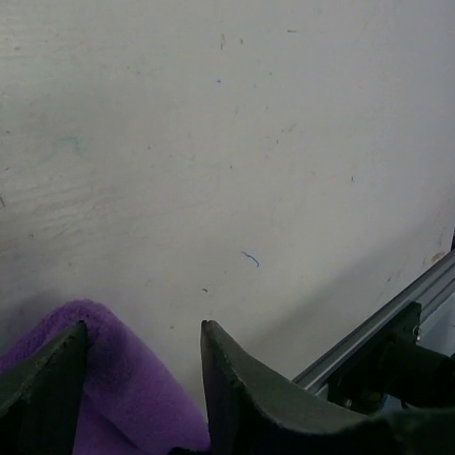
Operator: How far into the scene is the purple towel at pixel [124, 395], counting from the camera in cm? Round it.
Robot: 19 cm
Operator: Which way must you shift to be aligned with the purple towel at pixel [124, 395]: left or right?
Robot: left
